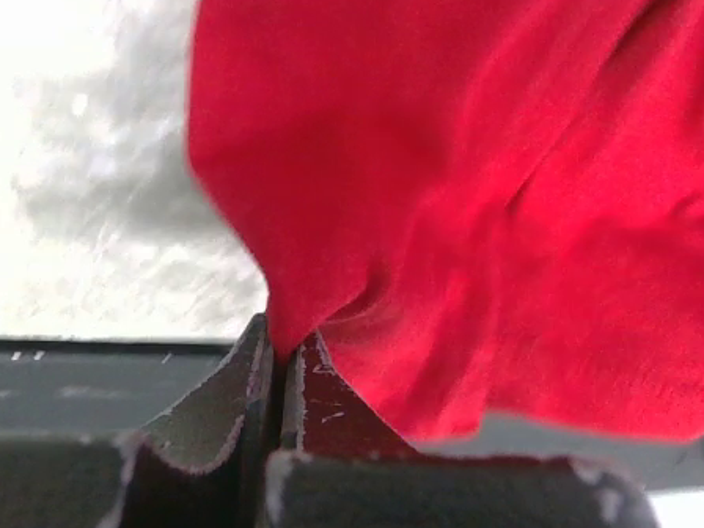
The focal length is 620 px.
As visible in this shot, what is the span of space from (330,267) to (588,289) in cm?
11.4

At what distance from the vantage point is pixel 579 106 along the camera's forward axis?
0.188 metres

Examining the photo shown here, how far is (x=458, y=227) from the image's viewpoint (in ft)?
0.644

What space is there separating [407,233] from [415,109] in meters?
0.035

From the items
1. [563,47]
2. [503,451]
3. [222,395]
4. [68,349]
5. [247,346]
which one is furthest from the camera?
[503,451]

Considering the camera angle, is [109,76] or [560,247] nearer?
[109,76]

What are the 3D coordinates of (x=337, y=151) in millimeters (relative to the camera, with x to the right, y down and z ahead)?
(-4, -31, 168)

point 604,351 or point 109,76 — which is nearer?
point 109,76

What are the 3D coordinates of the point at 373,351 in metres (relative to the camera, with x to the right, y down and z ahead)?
(0.006, 0.025, 0.180)

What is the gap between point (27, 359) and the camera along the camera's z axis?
0.629ft

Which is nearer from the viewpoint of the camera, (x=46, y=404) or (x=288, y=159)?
(x=288, y=159)

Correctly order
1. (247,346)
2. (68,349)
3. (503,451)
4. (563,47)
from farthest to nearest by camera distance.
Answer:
(503,451) → (68,349) → (563,47) → (247,346)

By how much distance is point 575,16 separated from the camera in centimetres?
16.9

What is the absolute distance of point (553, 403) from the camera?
0.218 m

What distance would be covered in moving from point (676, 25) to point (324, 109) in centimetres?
10.4

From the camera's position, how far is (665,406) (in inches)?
8.48

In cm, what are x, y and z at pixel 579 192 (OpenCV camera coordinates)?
(7.6, -2.4, 21.0)

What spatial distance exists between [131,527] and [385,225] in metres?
0.140

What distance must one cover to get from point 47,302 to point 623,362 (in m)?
0.190

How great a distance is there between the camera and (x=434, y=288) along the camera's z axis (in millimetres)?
189

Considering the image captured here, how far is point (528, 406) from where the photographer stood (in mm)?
219

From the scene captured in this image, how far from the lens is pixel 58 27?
5.34 inches

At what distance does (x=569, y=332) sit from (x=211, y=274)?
125mm
